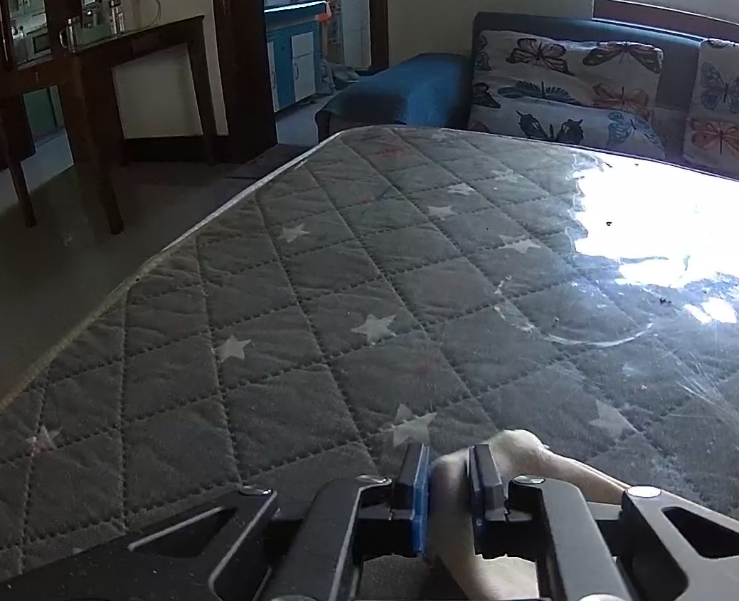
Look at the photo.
- Is the spot at pixel (99, 558) nearer the camera than the spot at pixel (567, 139) is?
- Yes.
- Could you check which is nearer to the camera, the spot at pixel (39, 247) or the spot at pixel (674, 111)?
- The spot at pixel (674, 111).
- Estimate depth: the spot at pixel (442, 583). Give it in m.
- 0.15m.
